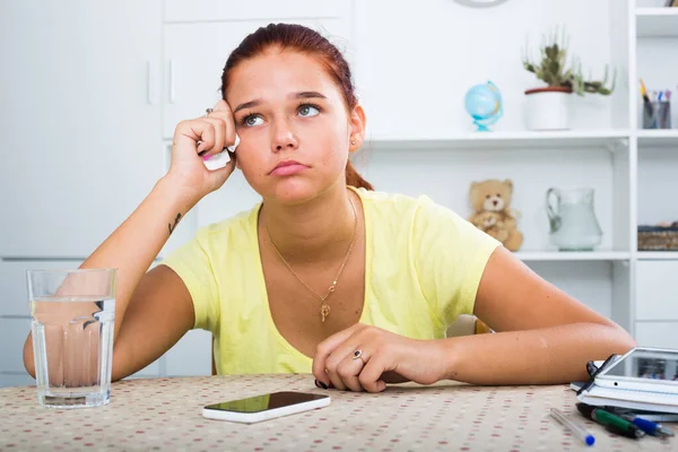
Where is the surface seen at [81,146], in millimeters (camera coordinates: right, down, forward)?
(-937, -290, 3084)

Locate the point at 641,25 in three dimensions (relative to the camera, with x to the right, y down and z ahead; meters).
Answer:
(1.06, -0.70, 2.97)

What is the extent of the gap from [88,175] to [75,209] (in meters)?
0.13

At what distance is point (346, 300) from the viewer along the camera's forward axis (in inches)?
60.0

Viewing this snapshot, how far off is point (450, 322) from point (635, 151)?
5.24 feet

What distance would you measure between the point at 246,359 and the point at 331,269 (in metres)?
0.22

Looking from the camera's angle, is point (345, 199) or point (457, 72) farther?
point (457, 72)

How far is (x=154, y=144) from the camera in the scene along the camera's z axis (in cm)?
302

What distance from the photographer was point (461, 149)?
10.5 ft

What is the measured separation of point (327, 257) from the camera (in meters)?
1.54

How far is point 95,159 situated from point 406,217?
184 centimetres

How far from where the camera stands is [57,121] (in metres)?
3.11

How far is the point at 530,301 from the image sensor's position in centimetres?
129

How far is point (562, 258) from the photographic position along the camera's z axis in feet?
9.41

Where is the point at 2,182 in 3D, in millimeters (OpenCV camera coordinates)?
(-1244, -161, 3129)

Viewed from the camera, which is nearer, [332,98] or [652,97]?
[332,98]

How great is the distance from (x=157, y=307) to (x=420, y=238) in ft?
1.55

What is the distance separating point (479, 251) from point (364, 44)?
1737mm

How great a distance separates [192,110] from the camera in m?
3.00

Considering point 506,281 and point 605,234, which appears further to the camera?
point 605,234

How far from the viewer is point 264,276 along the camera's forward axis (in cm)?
154
